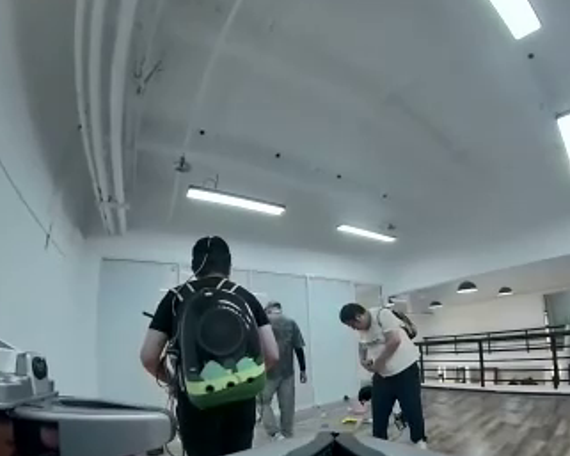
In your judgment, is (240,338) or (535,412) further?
(535,412)

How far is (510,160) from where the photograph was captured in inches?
129.78

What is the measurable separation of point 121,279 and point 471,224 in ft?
18.373

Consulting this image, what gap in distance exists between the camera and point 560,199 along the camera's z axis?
294.4 centimetres

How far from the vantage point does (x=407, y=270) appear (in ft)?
17.369

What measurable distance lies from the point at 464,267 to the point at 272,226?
3.520m

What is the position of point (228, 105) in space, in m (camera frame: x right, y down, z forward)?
(-0.654, -1.394, 3.122)

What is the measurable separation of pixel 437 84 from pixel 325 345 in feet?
13.448

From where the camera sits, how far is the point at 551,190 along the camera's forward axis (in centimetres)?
314.6

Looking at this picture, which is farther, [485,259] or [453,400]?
[485,259]

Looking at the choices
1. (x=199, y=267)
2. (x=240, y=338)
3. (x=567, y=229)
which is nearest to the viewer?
(x=240, y=338)

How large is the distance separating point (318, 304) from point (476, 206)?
3.440m

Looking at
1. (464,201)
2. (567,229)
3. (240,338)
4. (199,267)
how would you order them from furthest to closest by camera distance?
1. (464,201)
2. (567,229)
3. (199,267)
4. (240,338)

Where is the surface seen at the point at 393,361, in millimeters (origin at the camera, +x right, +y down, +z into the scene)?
(877, 1066, 1883)

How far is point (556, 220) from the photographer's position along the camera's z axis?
113.92 inches

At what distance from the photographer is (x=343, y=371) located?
420.7cm

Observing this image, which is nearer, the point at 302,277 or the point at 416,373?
the point at 416,373

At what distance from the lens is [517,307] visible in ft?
14.267

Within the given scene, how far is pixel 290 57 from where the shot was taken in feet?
8.505

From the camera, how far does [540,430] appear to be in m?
1.373

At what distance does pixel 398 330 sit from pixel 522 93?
300.0cm

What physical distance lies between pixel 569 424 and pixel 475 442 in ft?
3.601

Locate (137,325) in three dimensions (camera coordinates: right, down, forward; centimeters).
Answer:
(-197.0, 116.2, 323.9)
